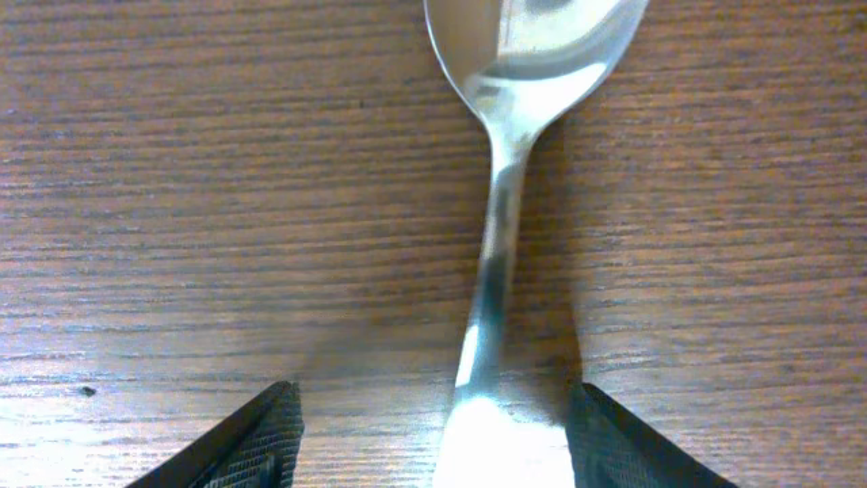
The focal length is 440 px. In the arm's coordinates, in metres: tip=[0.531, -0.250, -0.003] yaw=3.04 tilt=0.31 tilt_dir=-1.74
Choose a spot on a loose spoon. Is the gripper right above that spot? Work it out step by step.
Loose spoon: at (504, 204)
Spot straight below the gripper: (428, 397)
Gap right in the picture ≈ 0.016 m
Gap up in the picture ≈ 0.043 m
Picture right, in the arm's axes = (cos(yaw), sin(yaw)) = (cos(3.04), sin(3.04)) = (-0.995, 0.101)
Picture up, in the arm's axes = (-sin(yaw), cos(yaw)) = (-0.101, -0.995)
Move = gap right × picture right + gap up × picture up = 0.016 × (-0.995, 0.101) + 0.043 × (-0.101, -0.995) = (-0.020, -0.041) m
New position = tip + move = (0.531, -0.250) + (-0.020, -0.041) = (0.511, -0.291) m
Distance to move = √((-0.020)² + (-0.041)²) = 0.046 m
Lined up (within 0.02 m)? 0.046 ≥ 0.02, so no
